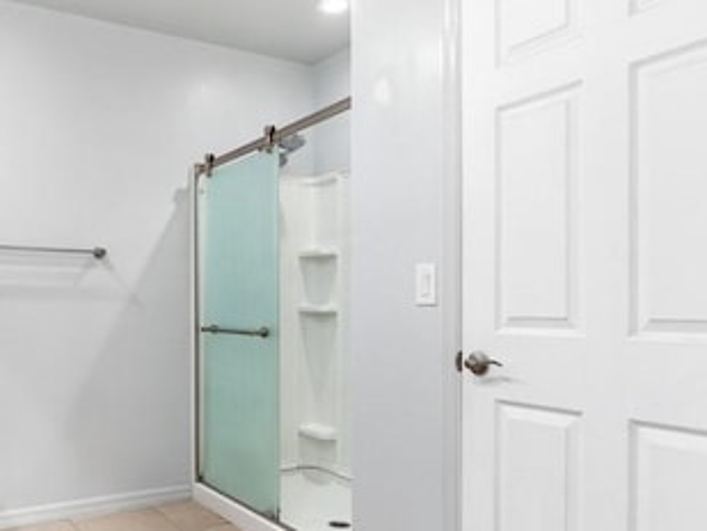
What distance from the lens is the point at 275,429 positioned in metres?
2.75

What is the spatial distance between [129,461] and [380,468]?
65.3 inches

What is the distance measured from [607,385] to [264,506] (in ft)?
5.77

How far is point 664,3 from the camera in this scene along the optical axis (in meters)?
1.44

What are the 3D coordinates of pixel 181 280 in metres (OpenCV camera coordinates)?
(-0.94, 0.08, 3.30)

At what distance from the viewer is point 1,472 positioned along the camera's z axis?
260 cm

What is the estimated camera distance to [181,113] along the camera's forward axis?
11.1 ft

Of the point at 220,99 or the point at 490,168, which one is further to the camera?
the point at 220,99

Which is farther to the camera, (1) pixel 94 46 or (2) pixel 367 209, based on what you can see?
(1) pixel 94 46

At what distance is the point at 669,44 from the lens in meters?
1.43

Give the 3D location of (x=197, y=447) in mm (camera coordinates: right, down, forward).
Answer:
(-846, 988, 3237)

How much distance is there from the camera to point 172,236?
3.28 metres

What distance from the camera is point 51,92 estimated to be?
2.92 m

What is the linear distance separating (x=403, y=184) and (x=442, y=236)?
233 millimetres

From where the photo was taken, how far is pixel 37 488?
2695mm

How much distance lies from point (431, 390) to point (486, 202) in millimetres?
525

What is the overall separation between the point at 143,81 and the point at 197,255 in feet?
3.12

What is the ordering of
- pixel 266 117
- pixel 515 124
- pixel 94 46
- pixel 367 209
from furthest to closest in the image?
pixel 266 117 → pixel 94 46 → pixel 367 209 → pixel 515 124

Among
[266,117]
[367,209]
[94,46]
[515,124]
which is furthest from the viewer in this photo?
[266,117]

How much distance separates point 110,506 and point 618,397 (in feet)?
8.08

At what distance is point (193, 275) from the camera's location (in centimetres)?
332

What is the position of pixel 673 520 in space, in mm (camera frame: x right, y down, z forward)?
(605, 506, 1347)

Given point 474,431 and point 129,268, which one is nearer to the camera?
point 474,431
